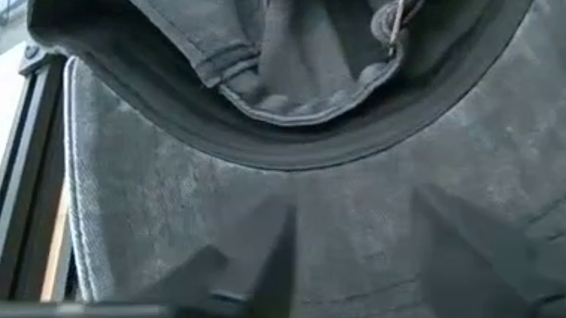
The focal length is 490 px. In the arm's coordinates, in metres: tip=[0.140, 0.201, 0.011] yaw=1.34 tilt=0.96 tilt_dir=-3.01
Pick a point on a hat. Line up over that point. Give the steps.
Hat: at (451, 139)
Spot straight below the gripper: (358, 204)
Gap right in the picture ≈ 0.024 m
Gap up in the picture ≈ 0.011 m
Picture right, in the arm's axes = (cos(yaw), sin(yaw)) = (cos(1.34), sin(1.34)) = (0.229, 0.973)
Picture up, in the arm's axes = (-sin(yaw), cos(yaw)) = (-0.973, 0.229)
Move = gap right · picture right + gap up · picture up = 0.024 · (0.229, 0.973) + 0.011 · (-0.973, 0.229) = (-0.005, 0.026) m
Goal = tip + move = (0.140, 0.201) + (-0.005, 0.026) = (0.135, 0.227) m
Distance to move = √((-0.005)² + 0.026²) = 0.026 m
Already lined up (within 0.02 m)? 0.026 ≥ 0.02, so no
